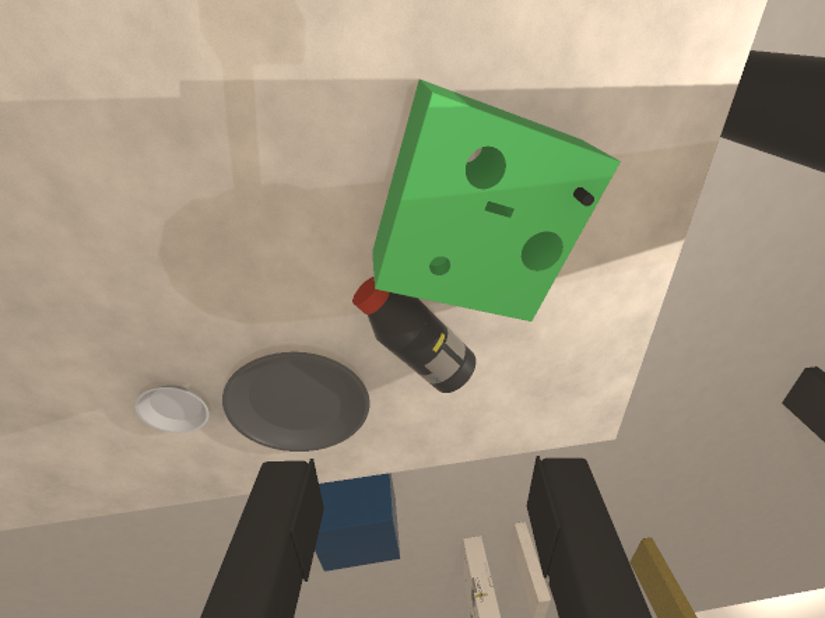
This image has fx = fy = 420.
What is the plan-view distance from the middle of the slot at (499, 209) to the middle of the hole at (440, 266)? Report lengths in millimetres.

56 millimetres

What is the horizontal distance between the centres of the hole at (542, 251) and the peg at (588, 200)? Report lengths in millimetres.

46 millimetres

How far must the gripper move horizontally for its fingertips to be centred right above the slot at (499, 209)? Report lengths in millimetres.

76 millimetres

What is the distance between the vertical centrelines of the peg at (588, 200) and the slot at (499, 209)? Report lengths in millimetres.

55 millimetres

